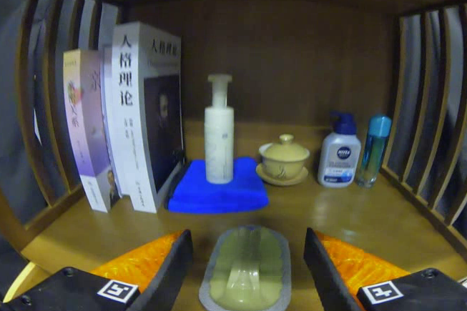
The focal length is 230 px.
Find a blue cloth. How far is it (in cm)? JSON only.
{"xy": [200, 196], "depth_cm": 29.5}
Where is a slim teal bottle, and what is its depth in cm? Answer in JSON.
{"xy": [378, 130], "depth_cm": 32.6}
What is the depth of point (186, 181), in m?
0.324
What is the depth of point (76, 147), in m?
0.225
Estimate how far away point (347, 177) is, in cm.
35.9
